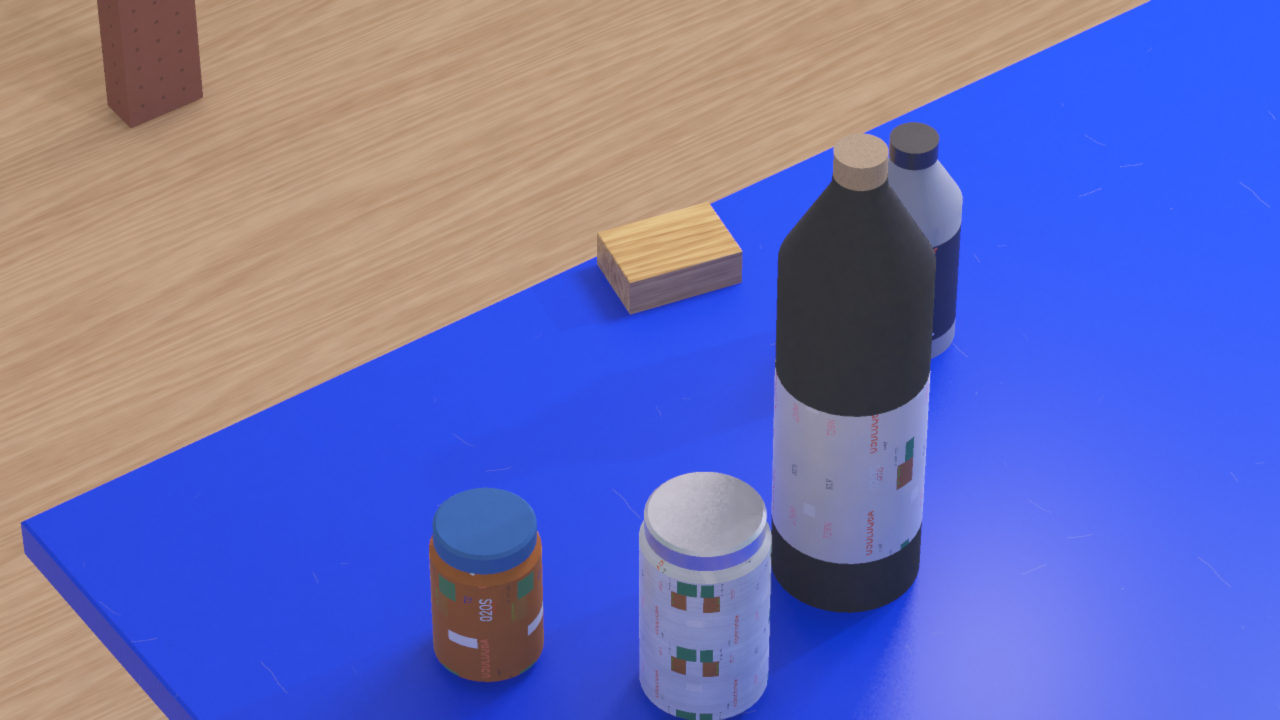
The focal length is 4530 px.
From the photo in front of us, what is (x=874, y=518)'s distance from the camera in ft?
8.483

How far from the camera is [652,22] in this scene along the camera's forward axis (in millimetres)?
4129

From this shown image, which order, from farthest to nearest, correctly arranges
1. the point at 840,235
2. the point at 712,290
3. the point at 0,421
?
1. the point at 0,421
2. the point at 712,290
3. the point at 840,235

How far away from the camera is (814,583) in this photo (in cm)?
262.4

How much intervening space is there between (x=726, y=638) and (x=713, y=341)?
1.099 ft

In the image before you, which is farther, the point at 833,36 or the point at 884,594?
the point at 833,36

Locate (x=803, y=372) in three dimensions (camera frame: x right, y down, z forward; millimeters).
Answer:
(91, 7, 2523)

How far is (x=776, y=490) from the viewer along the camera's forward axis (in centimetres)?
261.1

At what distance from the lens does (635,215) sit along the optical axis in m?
3.925

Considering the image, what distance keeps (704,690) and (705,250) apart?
0.385 metres

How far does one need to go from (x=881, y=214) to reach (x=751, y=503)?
17.8 centimetres

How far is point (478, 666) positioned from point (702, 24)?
162.9 cm

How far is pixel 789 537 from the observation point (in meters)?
2.616

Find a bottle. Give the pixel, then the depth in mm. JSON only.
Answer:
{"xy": [851, 390], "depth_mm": 2517}

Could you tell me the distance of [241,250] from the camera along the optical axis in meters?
3.892

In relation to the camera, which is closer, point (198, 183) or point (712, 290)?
point (712, 290)

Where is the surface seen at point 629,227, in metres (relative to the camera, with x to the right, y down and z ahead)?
(-0.007, -0.083, 2.850)

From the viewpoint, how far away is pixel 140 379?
3.769 metres
